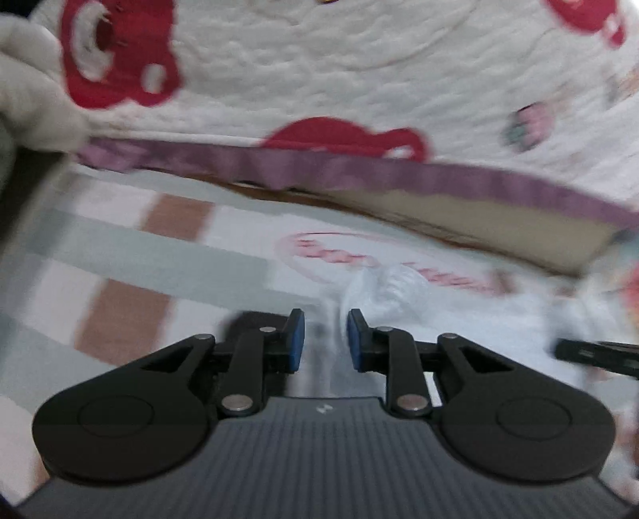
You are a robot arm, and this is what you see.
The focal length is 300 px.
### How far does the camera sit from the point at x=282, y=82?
0.284 m

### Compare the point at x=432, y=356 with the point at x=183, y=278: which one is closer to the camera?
the point at x=432, y=356

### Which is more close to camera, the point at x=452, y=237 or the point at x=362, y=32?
the point at x=362, y=32

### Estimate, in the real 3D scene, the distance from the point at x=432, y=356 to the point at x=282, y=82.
0.305 m

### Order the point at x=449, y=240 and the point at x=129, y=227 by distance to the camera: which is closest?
the point at x=129, y=227

